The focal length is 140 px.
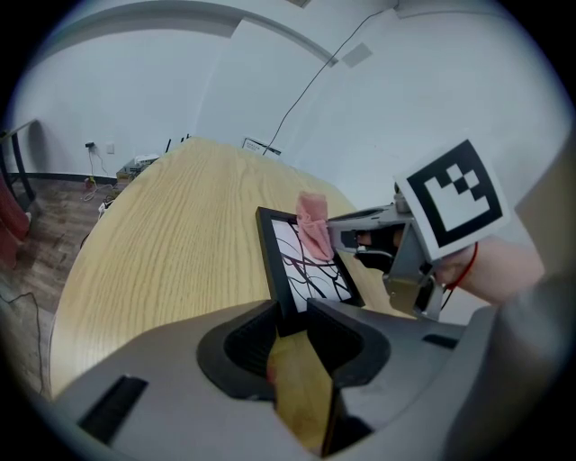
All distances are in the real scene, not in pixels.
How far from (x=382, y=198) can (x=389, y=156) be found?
0.167 m

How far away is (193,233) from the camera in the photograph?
127 mm

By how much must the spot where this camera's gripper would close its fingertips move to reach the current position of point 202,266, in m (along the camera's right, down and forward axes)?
(-0.088, -0.021, 0.001)

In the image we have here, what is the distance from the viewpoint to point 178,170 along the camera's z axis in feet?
0.600

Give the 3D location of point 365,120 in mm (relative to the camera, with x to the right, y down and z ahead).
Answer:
(348, -503, 469)

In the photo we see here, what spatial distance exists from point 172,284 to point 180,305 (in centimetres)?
1.9

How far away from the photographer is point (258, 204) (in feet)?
0.719

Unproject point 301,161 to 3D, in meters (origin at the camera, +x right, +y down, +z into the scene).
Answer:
(0.079, -0.466, 0.858)

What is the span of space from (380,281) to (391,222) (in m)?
0.192

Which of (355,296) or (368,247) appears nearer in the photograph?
(368,247)

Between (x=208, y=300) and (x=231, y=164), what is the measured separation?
11.49 inches

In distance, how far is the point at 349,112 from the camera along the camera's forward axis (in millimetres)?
541

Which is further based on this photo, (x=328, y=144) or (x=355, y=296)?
(x=328, y=144)

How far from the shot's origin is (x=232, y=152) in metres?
0.339

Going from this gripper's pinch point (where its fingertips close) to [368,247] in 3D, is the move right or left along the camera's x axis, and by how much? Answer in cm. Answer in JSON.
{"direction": "right", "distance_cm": 6.9}

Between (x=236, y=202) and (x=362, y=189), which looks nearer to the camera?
(x=236, y=202)

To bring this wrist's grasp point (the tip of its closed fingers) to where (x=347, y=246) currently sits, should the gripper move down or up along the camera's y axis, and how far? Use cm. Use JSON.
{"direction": "up", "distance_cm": 3.7}

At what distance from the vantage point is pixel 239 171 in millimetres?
275

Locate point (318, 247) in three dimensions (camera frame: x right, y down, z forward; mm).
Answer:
(37, 22, 173)

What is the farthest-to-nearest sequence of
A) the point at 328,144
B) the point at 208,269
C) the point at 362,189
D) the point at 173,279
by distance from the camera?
1. the point at 328,144
2. the point at 362,189
3. the point at 208,269
4. the point at 173,279

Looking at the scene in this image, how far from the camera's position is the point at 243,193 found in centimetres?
22.4

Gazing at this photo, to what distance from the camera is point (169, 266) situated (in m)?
0.094

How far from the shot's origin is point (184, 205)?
0.145 meters

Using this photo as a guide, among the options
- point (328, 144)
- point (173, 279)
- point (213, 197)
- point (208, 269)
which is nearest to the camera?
point (173, 279)

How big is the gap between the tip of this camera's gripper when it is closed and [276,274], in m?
0.030

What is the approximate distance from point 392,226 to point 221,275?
0.160 meters

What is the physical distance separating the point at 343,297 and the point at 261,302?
10.2 cm
